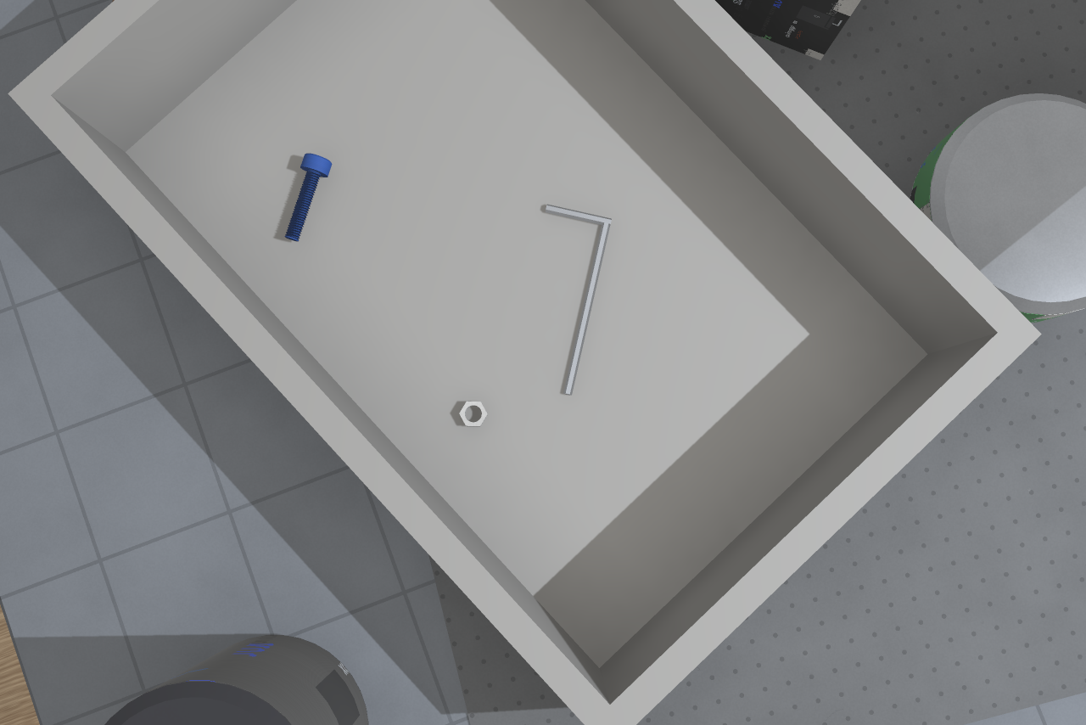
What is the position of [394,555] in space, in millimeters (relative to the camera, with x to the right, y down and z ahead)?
(-58, 76, 463)

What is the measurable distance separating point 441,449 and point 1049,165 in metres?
0.255

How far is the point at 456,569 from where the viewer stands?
0.387 metres

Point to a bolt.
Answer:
(306, 193)

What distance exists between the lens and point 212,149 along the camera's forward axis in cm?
47.4

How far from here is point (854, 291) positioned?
1.537 ft

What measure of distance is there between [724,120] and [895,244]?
8.7 cm

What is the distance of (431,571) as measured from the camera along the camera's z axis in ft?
1.517

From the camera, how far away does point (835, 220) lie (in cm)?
43.8

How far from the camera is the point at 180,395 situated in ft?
1.538

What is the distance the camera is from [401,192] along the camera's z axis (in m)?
0.472

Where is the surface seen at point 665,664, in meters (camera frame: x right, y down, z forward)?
(0.040, 0.099, 0.384)

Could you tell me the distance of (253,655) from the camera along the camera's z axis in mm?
405

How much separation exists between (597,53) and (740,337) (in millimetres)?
129

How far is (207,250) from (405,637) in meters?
0.168

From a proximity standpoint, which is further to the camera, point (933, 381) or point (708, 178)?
point (708, 178)
